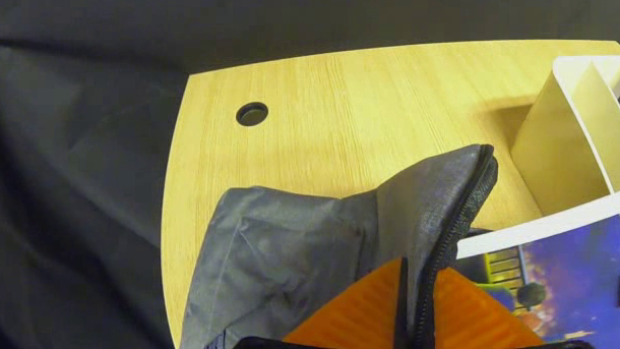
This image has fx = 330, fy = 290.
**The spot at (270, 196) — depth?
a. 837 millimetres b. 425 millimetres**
b

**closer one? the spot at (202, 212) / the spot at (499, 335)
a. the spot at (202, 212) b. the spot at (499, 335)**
b

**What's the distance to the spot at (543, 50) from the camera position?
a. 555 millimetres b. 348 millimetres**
a

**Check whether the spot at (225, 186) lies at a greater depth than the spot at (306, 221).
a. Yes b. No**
a

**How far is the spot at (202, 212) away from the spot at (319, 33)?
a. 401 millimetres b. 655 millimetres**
a

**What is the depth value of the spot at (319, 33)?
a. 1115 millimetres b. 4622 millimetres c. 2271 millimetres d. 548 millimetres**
d

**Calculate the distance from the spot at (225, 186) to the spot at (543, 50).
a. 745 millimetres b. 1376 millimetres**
a

